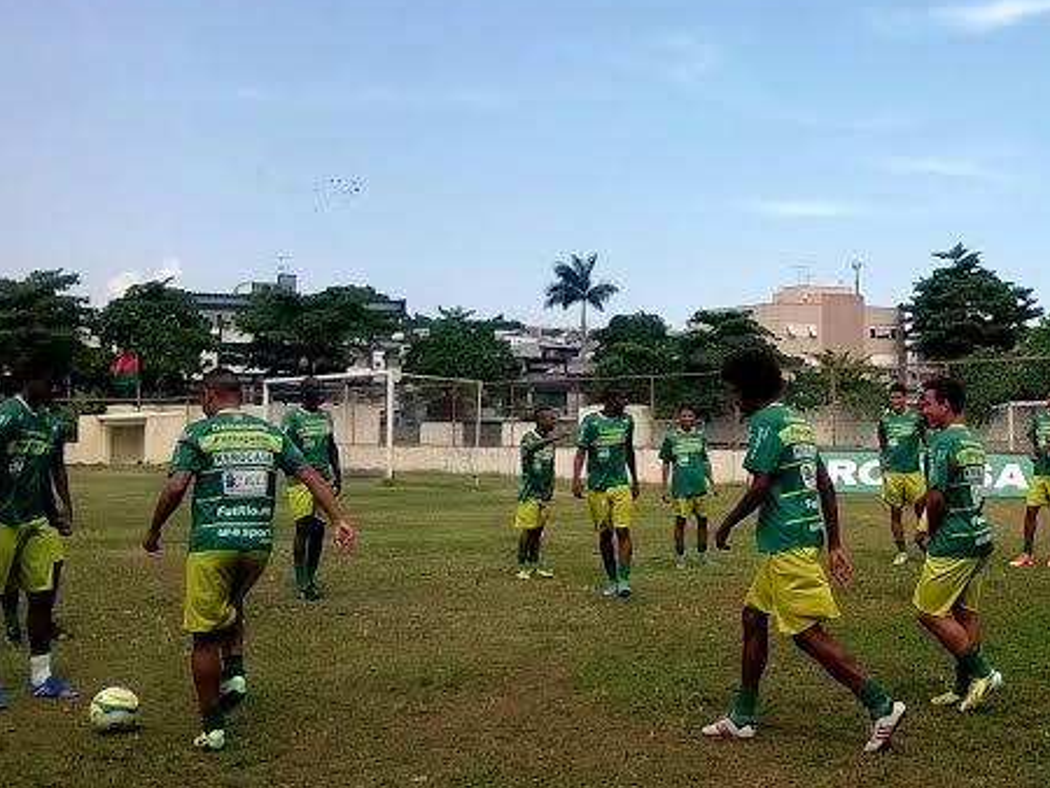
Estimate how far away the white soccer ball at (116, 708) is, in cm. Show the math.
Edges: (87, 708), (139, 708)
Actual size ~ 30.3 cm
Size in pixels = 139 - 87 = 52 px
Focal length ~ 1350 px
Distance = focal length * actual size / size in pixels = 1350 * 30.3 / 52 = 786.6 cm
